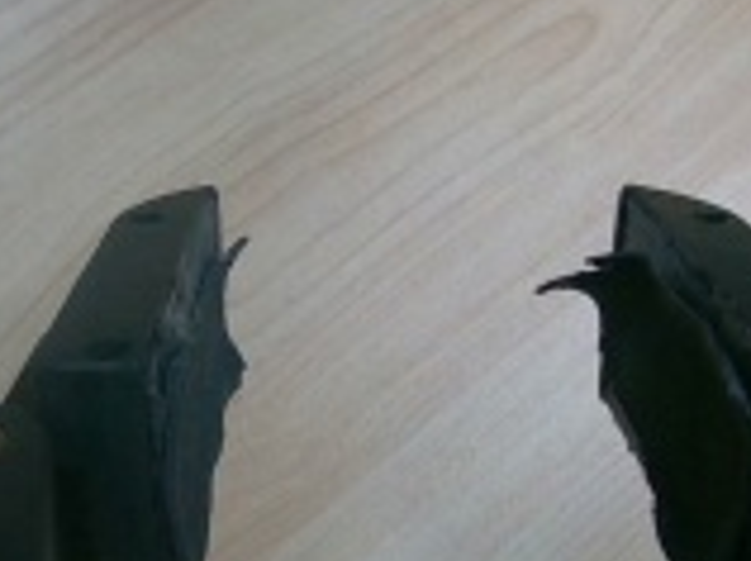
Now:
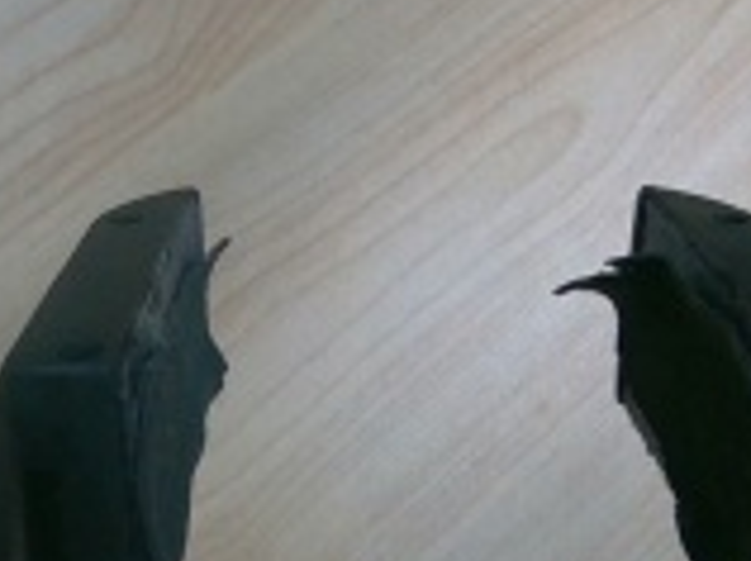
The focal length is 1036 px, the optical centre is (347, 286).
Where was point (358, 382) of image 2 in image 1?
[377, 253]
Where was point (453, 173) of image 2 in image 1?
[475, 65]
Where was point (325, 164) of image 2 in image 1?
[355, 48]
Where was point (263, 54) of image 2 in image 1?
out of view
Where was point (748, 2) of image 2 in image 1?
out of view
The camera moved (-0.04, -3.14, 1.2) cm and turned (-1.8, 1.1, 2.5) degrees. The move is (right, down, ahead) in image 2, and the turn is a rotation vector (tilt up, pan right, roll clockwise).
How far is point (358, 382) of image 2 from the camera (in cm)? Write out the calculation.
In image 1: (377, 253)
Lens distortion: small
Without the rotation = (377, 253) rotated by (1.8, -1.1, -2.5) degrees = (355, 220)
Parallax in y = 220 - 382 = -162 px
Pixels from centre = 220 - 286 = -66 px
Depth = (focal length · move down - pixels from centre · move ahead) / parallax = (1036 · (-3.14) - (-66) · 1.2) / (-162) = (-3253.04 - (-79.2)) / (-162) = -3173.84 / (-162) = 19.6 cm
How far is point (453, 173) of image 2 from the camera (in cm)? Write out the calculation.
In image 1: (475, 65)
Lens distortion: small
Without the rotation = (475, 65) rotated by (1.8, -1.1, -2.5) degrees = (445, 26)
Parallax in y = 26 - 173 = -147 px
Pixels from centre = 26 - 286 = -260 px
Depth = (focal length · move down - pixels from centre · move ahead) / parallax = (1036 · (-3.14) - (-260) · 1.2) / (-147) = (-3253.04 - (-312)) / (-147) = -2941.04 / (-147) = 20.0 cm
